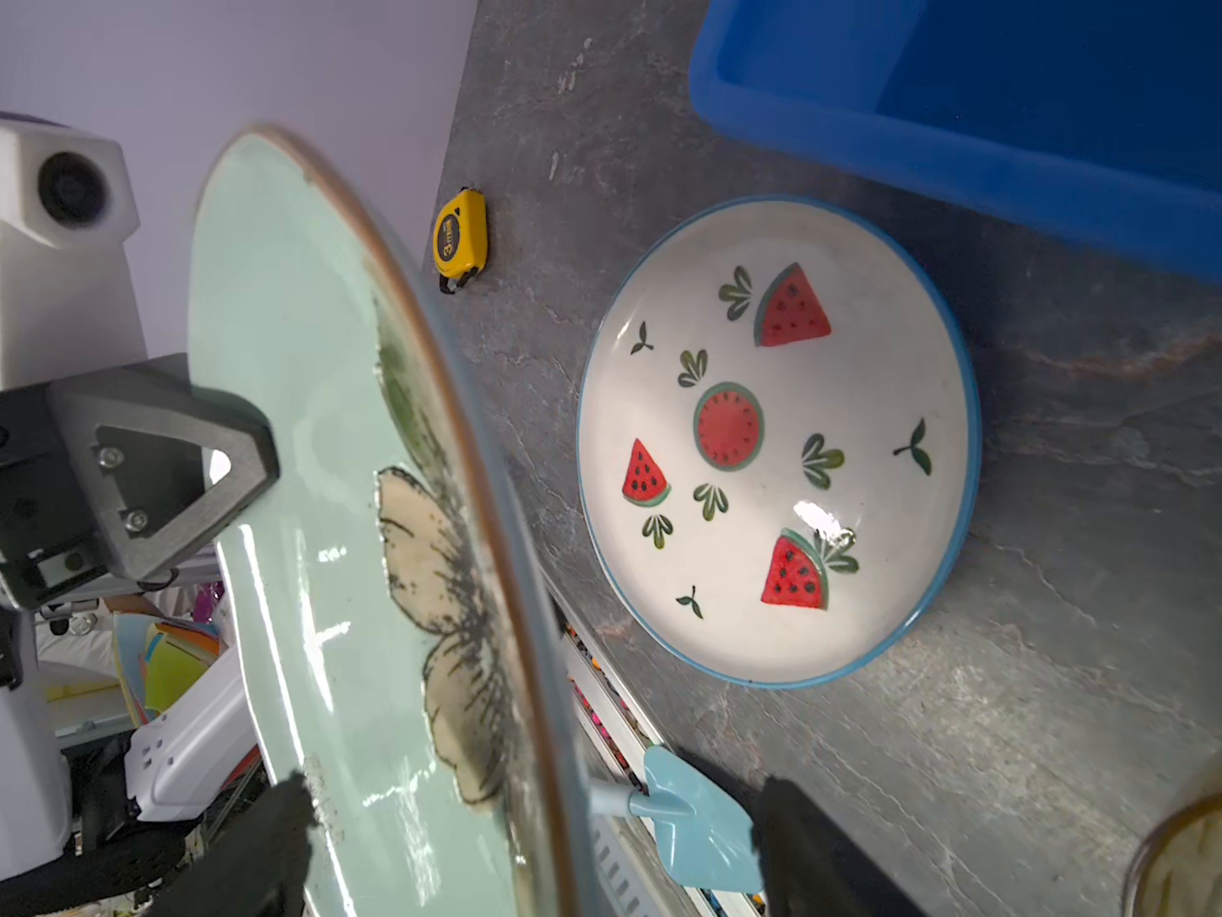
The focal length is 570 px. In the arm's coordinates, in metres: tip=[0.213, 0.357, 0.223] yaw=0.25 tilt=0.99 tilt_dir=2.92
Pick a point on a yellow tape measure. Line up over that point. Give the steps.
Yellow tape measure: at (458, 237)
Where the gripper would land: (964, 597)
Error right in the image: about -0.345 m
Error up in the image: about 0.212 m
Image right, in the arm's axes = (cos(yaw), sin(yaw)) = (cos(0.25), sin(0.25)) = (0.969, 0.247)
Image up, in the arm's axes = (-sin(yaw), cos(yaw)) = (-0.247, 0.969)
Move = error right * image right + error up * image up = -0.345 * (0.969, 0.247) + 0.212 * (-0.247, 0.969) = (-0.387, 0.120) m
Target = tip + move = (0.213, 0.357) + (-0.387, 0.120) = (-0.174, 0.477) m
Distance to move = sqrt((-0.387)^2 + 0.120^2) = 0.405 m
Lined up before moving (within 0.02 m)? 0.405 >= 0.02, so no
